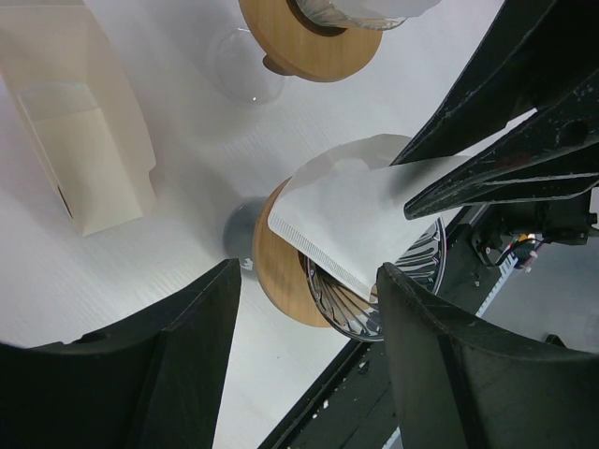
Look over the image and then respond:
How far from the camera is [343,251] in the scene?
205mm

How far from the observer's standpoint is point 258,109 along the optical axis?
39.3 centimetres

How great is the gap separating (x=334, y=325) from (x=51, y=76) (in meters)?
0.301

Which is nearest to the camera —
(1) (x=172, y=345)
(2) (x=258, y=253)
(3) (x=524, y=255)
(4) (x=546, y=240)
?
(1) (x=172, y=345)

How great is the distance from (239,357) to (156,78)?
29.0 cm

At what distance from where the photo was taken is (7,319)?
290mm

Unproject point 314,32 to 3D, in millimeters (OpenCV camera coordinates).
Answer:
(7, -137, 259)

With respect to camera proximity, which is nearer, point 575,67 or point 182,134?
point 575,67

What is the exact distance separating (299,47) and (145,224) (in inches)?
8.20

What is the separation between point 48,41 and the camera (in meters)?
0.220

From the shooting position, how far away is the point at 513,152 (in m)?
0.134

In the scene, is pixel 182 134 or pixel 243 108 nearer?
pixel 182 134

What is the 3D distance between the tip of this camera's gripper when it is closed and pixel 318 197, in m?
0.047

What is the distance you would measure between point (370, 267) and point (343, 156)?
73 mm

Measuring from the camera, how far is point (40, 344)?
31.2 centimetres

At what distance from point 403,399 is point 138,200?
30.2cm

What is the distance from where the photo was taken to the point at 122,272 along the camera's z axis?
13.00 inches

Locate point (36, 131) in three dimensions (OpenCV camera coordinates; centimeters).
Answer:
(-22.1, -7.7, 29.8)

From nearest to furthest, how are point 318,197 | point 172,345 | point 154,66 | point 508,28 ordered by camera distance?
point 172,345 < point 508,28 < point 318,197 < point 154,66

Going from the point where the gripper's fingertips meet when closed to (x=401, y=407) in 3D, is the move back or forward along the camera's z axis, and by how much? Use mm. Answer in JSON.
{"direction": "back", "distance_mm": 39}

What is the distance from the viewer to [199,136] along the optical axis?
0.363 meters

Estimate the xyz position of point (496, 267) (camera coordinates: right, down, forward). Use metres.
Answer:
(0.309, 0.069, 0.584)

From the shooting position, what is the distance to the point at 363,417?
0.458 meters

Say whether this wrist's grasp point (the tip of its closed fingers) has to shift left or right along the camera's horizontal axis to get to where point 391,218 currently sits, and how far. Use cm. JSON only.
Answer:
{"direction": "right", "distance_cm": 4.6}

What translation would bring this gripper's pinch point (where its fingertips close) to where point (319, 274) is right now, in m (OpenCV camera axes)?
(0.008, 0.010, 0.069)

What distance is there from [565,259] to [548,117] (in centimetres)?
70.8

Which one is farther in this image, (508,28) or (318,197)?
(318,197)
